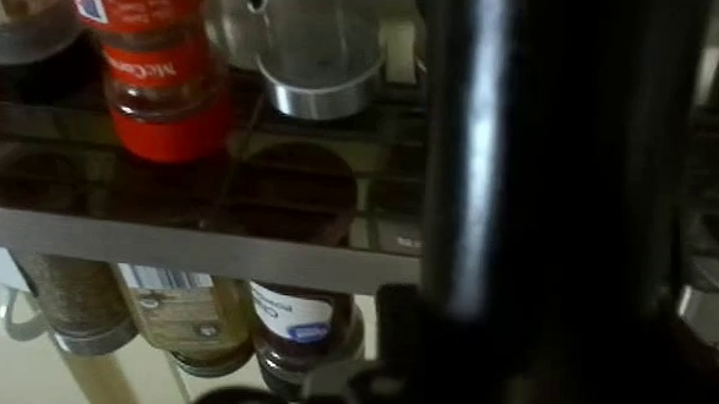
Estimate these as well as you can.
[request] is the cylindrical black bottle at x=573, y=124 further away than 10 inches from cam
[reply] no
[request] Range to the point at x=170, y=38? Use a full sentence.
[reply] From the viewpoint of this photo, the point at x=170, y=38 is 11.4 inches away.
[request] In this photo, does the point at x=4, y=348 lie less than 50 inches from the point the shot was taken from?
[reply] yes
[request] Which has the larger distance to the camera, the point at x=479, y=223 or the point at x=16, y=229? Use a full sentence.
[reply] As for the point at x=479, y=223 and the point at x=16, y=229, the farther away is the point at x=16, y=229.
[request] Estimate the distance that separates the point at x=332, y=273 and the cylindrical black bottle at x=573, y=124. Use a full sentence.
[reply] The vector from the point at x=332, y=273 to the cylindrical black bottle at x=573, y=124 has a length of 7.7 inches.
